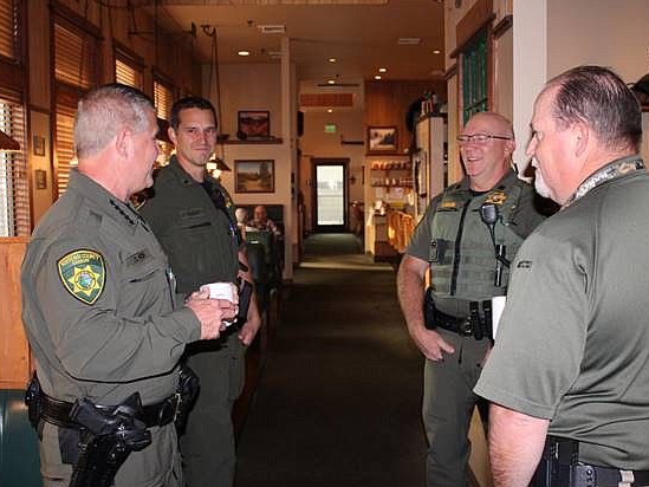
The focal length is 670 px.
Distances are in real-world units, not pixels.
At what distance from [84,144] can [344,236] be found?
19744mm

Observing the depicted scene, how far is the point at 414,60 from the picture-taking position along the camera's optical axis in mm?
12452

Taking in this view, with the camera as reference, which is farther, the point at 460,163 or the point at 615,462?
the point at 460,163

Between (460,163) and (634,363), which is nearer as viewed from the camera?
(634,363)

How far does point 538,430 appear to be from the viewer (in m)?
1.41

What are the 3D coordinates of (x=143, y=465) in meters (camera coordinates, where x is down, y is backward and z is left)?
(0.63, -1.90, 0.51)

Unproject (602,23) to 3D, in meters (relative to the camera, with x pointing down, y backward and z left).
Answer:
(-1.13, -3.44, -1.43)

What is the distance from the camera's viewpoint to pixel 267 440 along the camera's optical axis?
426 centimetres

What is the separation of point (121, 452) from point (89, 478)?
101 millimetres

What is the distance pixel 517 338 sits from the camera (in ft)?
4.59

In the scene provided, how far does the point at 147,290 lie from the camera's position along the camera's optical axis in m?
1.93

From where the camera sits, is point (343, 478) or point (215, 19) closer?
point (343, 478)

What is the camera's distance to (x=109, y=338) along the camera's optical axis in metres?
1.73

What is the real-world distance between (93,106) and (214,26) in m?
8.22

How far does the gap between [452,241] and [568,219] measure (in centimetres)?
153

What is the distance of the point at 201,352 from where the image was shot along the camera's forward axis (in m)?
2.82

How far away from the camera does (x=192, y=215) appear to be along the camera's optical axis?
2.82 m

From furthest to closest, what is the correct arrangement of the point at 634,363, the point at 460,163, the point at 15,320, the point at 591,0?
1. the point at 460,163
2. the point at 591,0
3. the point at 15,320
4. the point at 634,363

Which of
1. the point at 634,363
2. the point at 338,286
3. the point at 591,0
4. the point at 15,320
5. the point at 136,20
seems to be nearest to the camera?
the point at 634,363

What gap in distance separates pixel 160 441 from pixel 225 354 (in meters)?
0.91

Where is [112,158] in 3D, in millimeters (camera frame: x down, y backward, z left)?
(-244, -1929, 611)

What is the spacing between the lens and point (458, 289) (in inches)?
112

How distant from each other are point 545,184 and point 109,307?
1146 millimetres
